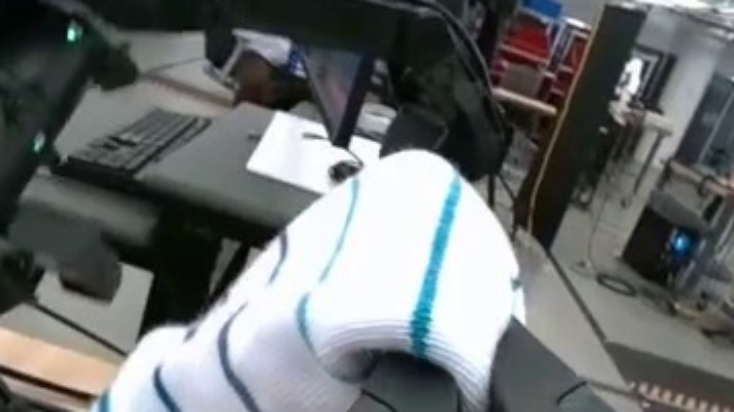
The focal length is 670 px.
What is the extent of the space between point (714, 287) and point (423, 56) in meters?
4.614

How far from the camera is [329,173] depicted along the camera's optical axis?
1.030 m

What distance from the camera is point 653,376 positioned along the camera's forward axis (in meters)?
3.127

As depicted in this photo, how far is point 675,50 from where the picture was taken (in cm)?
496.4

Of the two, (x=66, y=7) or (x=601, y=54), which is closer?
(x=66, y=7)

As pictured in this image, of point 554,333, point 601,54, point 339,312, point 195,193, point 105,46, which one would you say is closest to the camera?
point 339,312

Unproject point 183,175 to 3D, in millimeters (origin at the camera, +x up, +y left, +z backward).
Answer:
(39, 238, -867)

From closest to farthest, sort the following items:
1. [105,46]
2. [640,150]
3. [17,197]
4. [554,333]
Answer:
1. [17,197]
2. [105,46]
3. [554,333]
4. [640,150]

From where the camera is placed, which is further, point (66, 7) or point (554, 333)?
point (554, 333)

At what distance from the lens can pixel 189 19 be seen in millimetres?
356

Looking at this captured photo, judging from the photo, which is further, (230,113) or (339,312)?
(230,113)

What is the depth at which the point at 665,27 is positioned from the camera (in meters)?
4.984

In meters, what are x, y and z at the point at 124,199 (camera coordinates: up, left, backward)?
(0.008, 0.323, -0.885)

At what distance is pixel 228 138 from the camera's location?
1084 mm

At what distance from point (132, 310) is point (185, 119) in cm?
38.5

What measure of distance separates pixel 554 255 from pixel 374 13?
432.1cm

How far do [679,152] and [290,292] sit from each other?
540.0 centimetres

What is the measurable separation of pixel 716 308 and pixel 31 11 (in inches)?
178.89

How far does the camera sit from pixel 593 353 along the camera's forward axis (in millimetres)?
3177

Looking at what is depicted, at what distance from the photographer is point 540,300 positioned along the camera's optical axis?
11.976ft

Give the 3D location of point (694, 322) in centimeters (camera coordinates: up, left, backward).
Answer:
(-72.5, -202.3, -406.2)

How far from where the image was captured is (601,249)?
15.502ft
